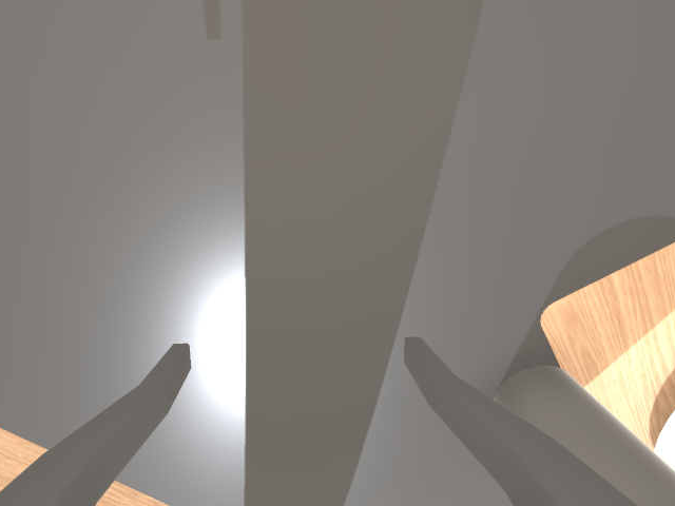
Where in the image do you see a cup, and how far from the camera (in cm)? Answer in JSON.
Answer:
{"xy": [595, 436], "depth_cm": 25.1}

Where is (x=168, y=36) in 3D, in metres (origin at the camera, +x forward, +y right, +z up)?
(0.183, -0.076, 0.097)

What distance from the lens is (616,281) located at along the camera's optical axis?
28.3cm

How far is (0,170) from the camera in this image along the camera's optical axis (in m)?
0.20

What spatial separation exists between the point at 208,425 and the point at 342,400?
98 mm

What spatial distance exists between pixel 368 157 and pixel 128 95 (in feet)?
0.40

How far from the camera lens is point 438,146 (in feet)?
0.74

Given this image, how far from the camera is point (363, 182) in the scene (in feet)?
0.75

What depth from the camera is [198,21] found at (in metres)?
0.18

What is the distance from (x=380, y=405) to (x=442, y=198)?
0.16m

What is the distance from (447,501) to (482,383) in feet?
0.45

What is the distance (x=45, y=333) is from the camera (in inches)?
9.63

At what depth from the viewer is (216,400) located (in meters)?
0.29

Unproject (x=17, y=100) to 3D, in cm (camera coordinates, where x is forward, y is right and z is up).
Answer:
(18.5, -15.0, 7.1)

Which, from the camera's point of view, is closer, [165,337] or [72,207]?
[72,207]

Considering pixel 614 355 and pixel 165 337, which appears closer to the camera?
pixel 165 337

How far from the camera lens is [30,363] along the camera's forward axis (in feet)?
0.83
